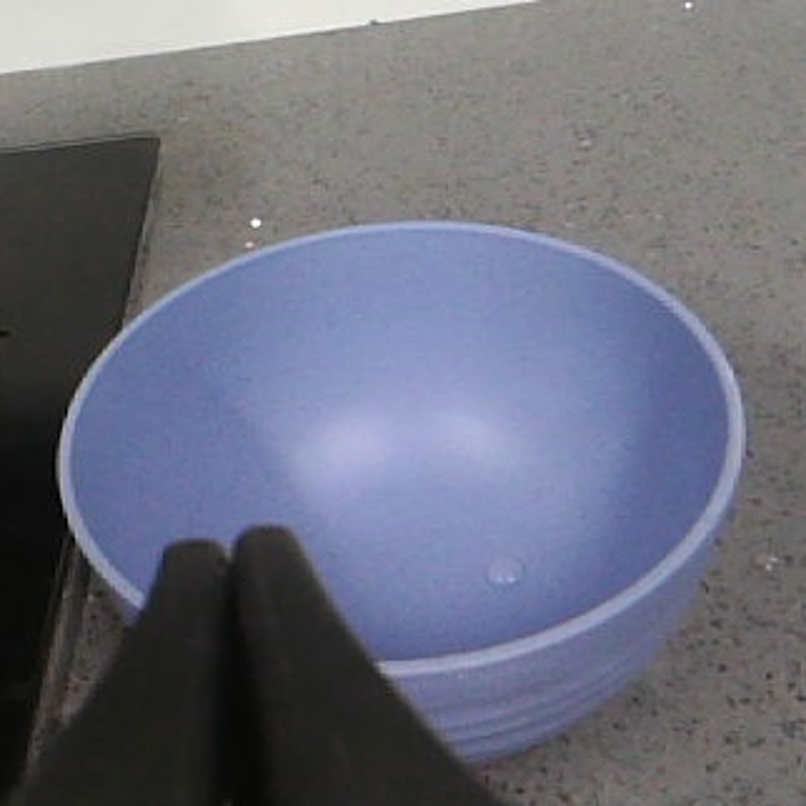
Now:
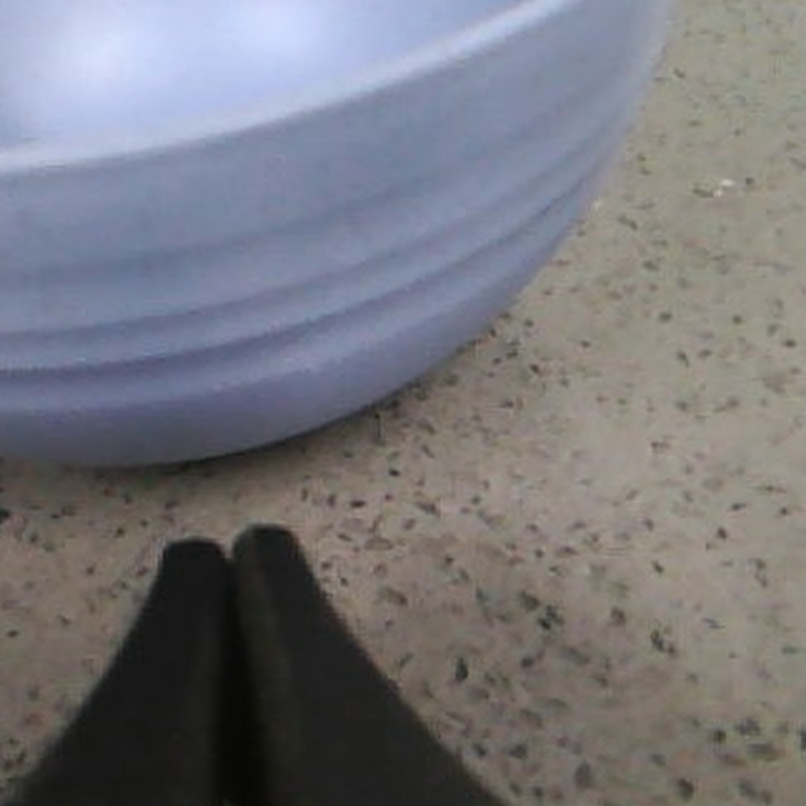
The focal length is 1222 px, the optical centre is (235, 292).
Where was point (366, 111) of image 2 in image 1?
[545, 654]
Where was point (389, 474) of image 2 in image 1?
[540, 770]
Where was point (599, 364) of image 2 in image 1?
[677, 701]
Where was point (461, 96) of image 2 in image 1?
[593, 641]
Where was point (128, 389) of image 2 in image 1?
hidden
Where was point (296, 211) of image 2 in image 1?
[506, 691]
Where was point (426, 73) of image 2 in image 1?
[576, 637]
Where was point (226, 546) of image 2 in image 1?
on the gripper
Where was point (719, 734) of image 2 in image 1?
out of view
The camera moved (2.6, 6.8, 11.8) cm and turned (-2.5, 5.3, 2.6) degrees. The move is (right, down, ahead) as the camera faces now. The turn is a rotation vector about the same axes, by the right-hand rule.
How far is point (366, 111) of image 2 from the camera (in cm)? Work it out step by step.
In image 1: (545, 654)
Lens distortion: small
Corrected for the turn = (545, 654) rotated by (2.5, -5.3, -2.6) degrees = (439, 579)
Parallax in y = 579 - 111 = 468 px
Pixels from centre = 579 - 292 = 287 px
Depth = (focal length * move down - pixels from centre * move ahead) / parallax = (1222 * 6.8 - 287 * 11.8) / 468 = (8309.6 - 3386.6) / 468 = 4923 / 468 = 10.5 cm
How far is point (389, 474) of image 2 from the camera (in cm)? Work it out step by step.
In image 1: (540, 770)
Lens distortion: small
Corrected for the turn = (540, 770) rotated by (2.5, -5.3, -2.6) degrees = (438, 690)
Parallax in y = 690 - 474 = 216 px
Pixels from centre = 690 - 292 = 398 px
Depth = (focal length * move down - pixels from centre * move ahead) / parallax = (1222 * 6.8 - 398 * 11.8) / 216 = (8309.6 - 4696.4) / 216 = 3613.2 / 216 = 16.7 cm
